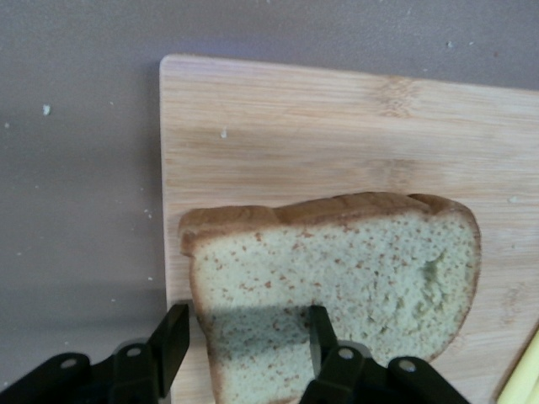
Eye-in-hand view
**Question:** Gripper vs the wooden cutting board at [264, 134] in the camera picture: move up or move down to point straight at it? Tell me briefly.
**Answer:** The answer is up.

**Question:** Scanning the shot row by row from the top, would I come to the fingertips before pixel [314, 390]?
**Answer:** Yes.

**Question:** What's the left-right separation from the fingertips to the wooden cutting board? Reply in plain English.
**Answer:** 0.3 inches to the right to line up with the wooden cutting board.

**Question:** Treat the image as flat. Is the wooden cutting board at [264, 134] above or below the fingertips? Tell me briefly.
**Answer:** The wooden cutting board at [264, 134] appears above the fingertips in the image.

